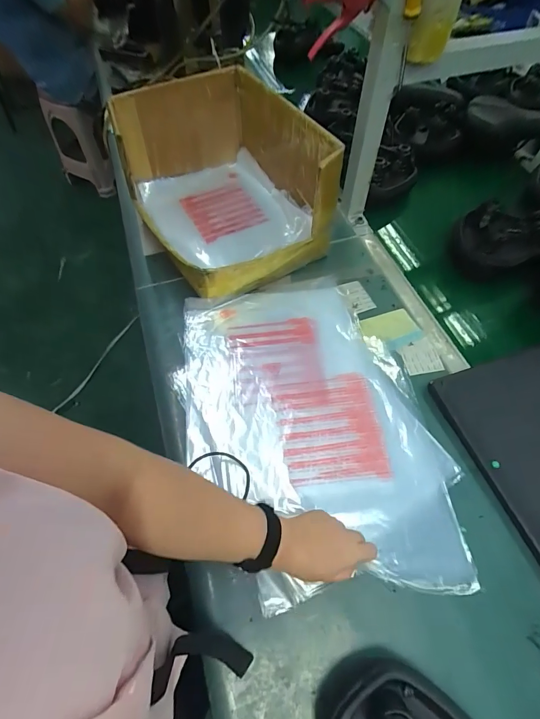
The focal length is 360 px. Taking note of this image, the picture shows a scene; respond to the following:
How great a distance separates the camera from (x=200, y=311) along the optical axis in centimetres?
69.5

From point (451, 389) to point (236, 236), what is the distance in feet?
1.742

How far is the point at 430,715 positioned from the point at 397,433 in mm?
324

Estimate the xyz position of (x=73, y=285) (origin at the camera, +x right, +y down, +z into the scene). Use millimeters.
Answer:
(-1049, -395, 1922)

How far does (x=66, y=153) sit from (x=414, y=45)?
1.784 metres

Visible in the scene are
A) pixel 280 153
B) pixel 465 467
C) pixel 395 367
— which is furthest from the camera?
pixel 280 153

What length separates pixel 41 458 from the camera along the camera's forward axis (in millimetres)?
257

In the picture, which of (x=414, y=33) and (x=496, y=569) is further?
(x=414, y=33)

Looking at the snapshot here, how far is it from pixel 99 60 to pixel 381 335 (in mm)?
1358

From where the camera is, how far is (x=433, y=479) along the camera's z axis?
21.09 inches

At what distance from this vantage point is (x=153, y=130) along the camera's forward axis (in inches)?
34.62

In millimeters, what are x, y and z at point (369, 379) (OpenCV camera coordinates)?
(171, 35, 624)

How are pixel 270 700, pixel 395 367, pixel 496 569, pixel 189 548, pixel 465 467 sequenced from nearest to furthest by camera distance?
pixel 189 548
pixel 270 700
pixel 496 569
pixel 465 467
pixel 395 367

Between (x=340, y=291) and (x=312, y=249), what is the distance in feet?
0.330

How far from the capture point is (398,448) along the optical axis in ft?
1.842

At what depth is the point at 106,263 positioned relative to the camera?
1.808 m

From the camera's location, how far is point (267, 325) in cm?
68.9

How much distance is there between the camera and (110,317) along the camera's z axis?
188.6 centimetres

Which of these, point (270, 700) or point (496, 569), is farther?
point (496, 569)

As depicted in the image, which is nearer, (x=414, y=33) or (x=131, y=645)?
(x=131, y=645)

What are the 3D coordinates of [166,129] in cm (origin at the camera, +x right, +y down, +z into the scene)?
(-24.9, -55.5, 87.1)

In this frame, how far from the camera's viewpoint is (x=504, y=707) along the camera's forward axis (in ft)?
1.328

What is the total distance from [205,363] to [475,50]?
27.99 inches
